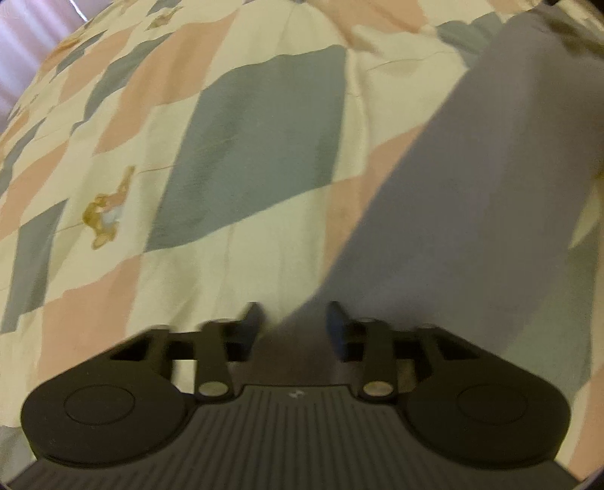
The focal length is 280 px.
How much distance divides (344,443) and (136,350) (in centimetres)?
7.2

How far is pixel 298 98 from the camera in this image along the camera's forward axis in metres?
0.172

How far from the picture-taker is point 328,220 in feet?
0.495

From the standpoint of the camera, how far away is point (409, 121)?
150mm

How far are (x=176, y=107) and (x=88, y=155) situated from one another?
10.3 centimetres

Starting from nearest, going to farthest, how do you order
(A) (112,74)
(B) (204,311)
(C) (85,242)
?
(B) (204,311) < (C) (85,242) < (A) (112,74)

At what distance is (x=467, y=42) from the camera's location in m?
0.171

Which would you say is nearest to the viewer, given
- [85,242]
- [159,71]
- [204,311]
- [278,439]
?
[278,439]

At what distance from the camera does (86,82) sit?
10.45 inches

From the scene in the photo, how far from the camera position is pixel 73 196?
7.39 inches

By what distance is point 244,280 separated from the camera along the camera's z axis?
5.84 inches

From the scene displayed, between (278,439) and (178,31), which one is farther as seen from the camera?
(178,31)

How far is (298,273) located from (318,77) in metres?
0.136

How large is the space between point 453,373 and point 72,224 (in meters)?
0.262

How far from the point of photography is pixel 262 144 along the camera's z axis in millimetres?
169

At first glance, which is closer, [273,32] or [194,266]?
[194,266]

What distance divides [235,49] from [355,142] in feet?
0.449

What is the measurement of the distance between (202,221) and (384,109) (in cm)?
13.3

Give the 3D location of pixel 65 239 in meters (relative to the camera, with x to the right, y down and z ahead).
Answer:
(-0.194, 0.001, 0.175)

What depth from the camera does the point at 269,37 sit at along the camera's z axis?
191mm

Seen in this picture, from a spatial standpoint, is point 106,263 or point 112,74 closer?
point 106,263

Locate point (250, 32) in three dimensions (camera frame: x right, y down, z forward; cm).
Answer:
(-4.1, -18.2, 19.6)

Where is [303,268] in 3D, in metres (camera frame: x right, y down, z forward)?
(0.004, 0.015, 0.145)
